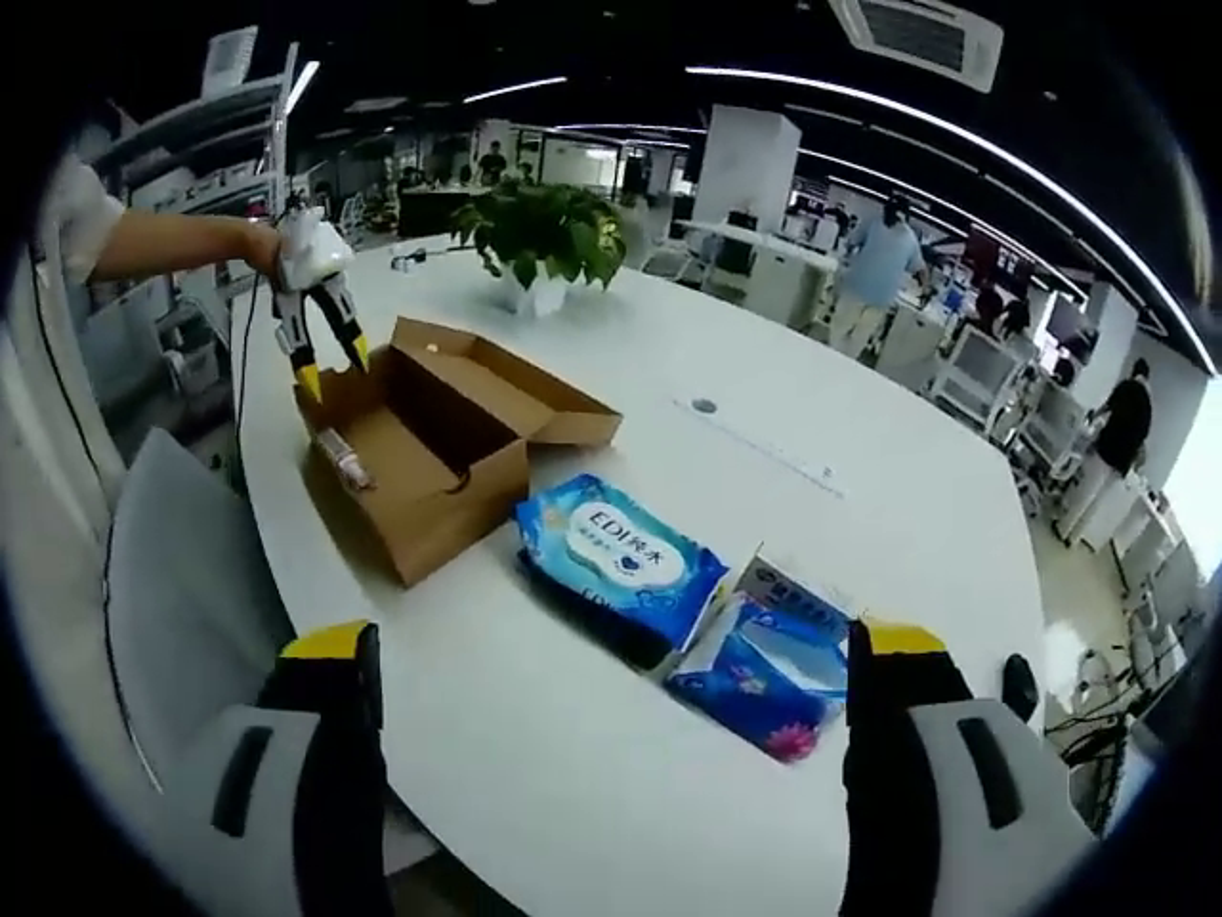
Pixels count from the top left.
Tell me the actual length of the smaller blue soft pack at 592,539. Answer in cm. Use a full sentence.
Answer:
The overall length of the smaller blue soft pack at 592,539 works out to 17.5 cm.
From where this photo was taken, how far away is the smaller blue soft pack at 592,539, in cm? Use a full sentence.
Answer:
Seen from the camera, the smaller blue soft pack at 592,539 lies at a depth of 33.2 cm.
How much distance separates the camera from the plant at 562,228, in cm? Use a full sentence.
Answer:
Along the camera's viewing axis, the plant at 562,228 is 67.5 cm out.
